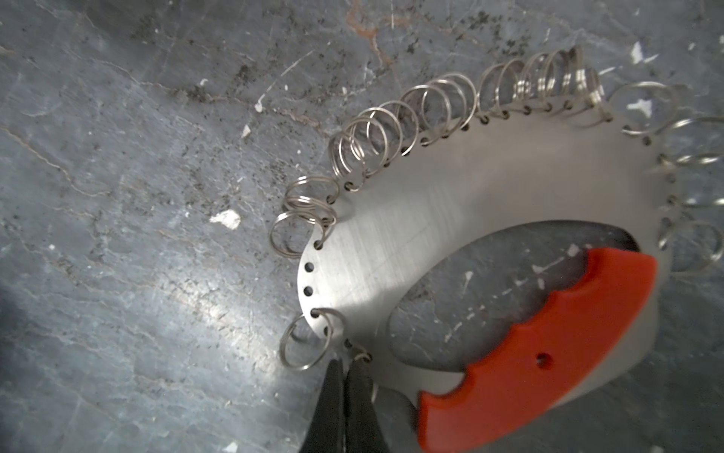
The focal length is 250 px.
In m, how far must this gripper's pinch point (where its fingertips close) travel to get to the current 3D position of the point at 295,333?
0.03

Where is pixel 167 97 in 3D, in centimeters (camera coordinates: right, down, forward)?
(-8.3, -5.7, 11.8)

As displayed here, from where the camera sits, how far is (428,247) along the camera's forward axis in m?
0.11

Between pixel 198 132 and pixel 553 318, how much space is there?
0.17 meters

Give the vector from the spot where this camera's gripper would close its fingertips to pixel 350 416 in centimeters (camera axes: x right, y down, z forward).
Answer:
(0.2, -0.4, -2.9)

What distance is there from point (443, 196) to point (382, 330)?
6.1 cm

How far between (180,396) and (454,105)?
171 millimetres

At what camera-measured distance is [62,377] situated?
109mm

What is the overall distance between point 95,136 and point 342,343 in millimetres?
143

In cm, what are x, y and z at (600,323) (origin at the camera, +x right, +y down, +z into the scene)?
(10.1, 3.6, 10.0)

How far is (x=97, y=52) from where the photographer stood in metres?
0.12

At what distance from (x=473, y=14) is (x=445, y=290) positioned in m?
0.12

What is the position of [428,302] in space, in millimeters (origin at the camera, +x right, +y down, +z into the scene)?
(36, 31, 111)

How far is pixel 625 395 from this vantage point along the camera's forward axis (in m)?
0.11

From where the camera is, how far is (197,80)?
119 mm

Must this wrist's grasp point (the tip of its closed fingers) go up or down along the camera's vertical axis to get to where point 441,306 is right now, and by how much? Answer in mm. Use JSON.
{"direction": "up", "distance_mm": 18}

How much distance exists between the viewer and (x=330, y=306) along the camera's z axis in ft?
0.36

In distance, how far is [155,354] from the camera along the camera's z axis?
0.11 meters

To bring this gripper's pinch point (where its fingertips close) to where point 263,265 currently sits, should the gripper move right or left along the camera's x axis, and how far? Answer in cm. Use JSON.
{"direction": "left", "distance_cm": 3.6}

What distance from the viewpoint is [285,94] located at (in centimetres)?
11.8

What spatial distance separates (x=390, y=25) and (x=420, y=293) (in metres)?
0.12

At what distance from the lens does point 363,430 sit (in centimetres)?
6.1
